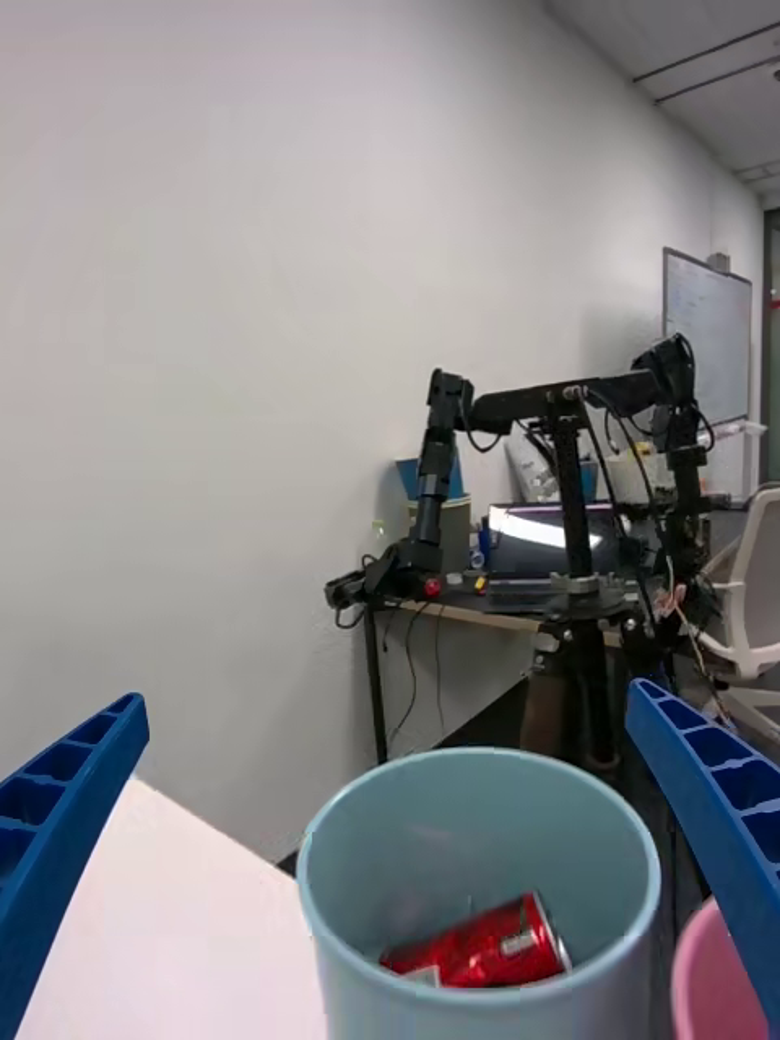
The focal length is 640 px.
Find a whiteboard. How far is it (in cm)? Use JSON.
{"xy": [715, 316], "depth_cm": 361.4}
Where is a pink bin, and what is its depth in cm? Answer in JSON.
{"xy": [710, 987], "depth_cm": 23.7}
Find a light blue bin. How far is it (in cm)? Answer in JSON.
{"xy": [418, 847], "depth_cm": 37.7}
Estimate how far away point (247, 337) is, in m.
1.59
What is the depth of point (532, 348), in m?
2.62
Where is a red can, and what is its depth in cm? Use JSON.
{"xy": [520, 940], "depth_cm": 32.2}
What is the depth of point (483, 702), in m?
2.44
